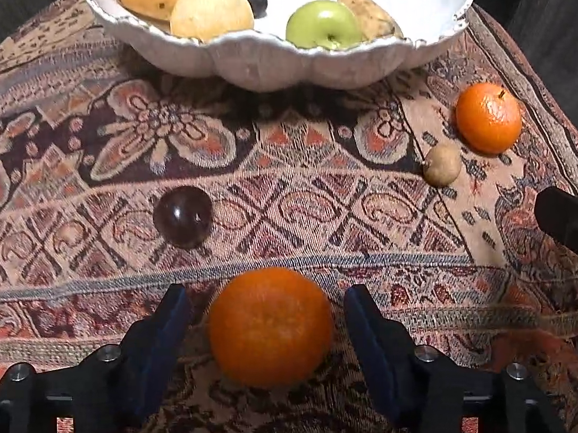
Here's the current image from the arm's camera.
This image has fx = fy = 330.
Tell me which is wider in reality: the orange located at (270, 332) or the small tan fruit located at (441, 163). orange
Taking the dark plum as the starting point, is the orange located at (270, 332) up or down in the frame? down
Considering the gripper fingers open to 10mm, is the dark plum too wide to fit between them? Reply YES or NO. YES
